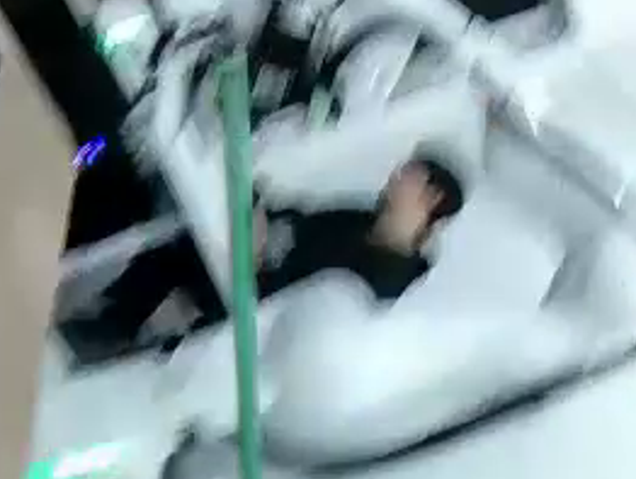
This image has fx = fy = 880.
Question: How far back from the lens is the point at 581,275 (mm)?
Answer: 918 mm

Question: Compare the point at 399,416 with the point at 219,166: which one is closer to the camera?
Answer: the point at 399,416

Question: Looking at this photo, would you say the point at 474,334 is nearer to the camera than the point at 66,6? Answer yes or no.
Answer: yes

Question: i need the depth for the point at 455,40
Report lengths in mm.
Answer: 969 mm

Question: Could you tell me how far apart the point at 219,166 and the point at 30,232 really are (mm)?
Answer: 1644 mm

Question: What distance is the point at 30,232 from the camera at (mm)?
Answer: 767 mm

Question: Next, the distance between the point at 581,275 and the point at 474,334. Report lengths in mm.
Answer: 134 mm

